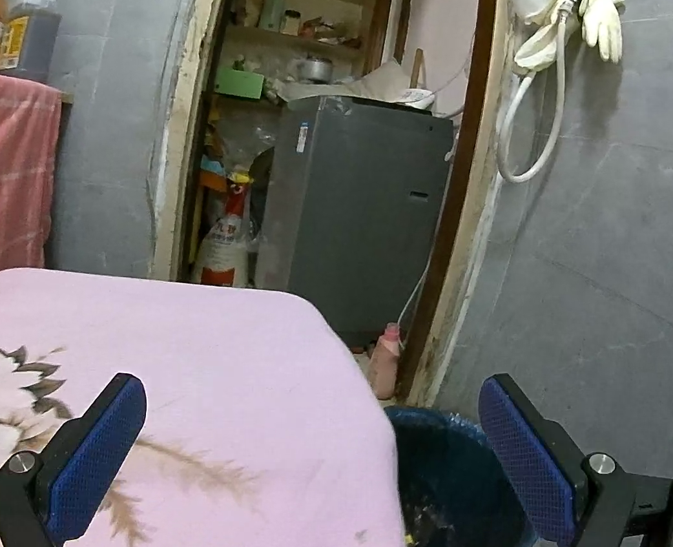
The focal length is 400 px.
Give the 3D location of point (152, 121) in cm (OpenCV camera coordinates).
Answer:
(-34.4, -28.8, 65.1)

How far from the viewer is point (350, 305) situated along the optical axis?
4.349ft

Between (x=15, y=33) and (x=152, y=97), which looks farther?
(x=152, y=97)

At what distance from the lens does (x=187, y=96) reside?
26.10 inches

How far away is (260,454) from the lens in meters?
0.242

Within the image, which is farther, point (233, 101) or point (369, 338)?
point (233, 101)

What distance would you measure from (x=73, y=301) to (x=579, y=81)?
1.051m

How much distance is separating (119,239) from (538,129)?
99.4cm

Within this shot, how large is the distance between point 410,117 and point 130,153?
33.79 inches

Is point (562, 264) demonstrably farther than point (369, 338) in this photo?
No

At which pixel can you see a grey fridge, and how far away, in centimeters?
[358, 223], 123.7 centimeters

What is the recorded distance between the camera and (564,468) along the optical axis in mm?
66

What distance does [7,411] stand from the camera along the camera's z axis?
19.1 cm

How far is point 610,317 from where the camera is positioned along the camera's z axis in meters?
0.647

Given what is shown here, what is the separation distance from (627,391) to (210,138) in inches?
62.83

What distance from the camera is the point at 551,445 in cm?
7.5

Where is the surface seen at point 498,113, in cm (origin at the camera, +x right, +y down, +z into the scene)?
(39.5, -37.7, 83.9)

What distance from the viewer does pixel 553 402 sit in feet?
2.485
